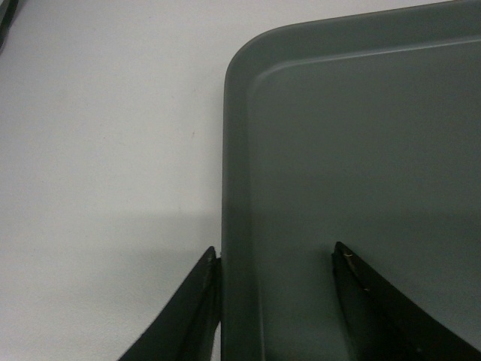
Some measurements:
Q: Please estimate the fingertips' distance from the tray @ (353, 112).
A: roughly 7.7 centimetres
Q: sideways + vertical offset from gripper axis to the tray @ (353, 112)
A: 4.0 centimetres to the right, then 3.0 centimetres up
